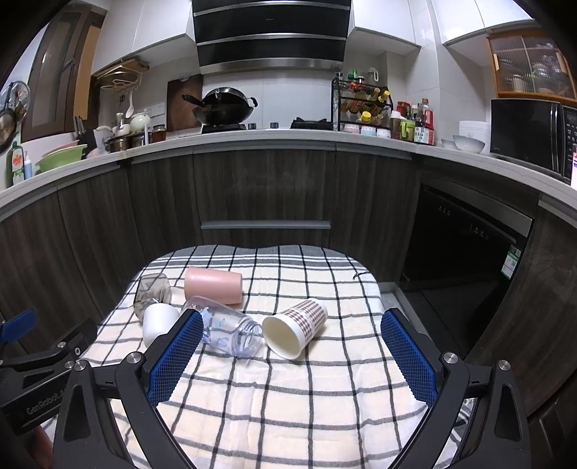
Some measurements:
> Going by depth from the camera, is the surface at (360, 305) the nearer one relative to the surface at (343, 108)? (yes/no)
Yes.
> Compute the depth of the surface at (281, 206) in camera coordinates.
93.0 cm from the camera.
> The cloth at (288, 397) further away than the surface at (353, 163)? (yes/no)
No.
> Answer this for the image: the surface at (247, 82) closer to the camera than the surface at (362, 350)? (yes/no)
No.
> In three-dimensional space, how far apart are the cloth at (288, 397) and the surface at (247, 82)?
Estimated: 155.5 cm.
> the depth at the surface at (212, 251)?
Roughly 60.5 cm from the viewpoint.
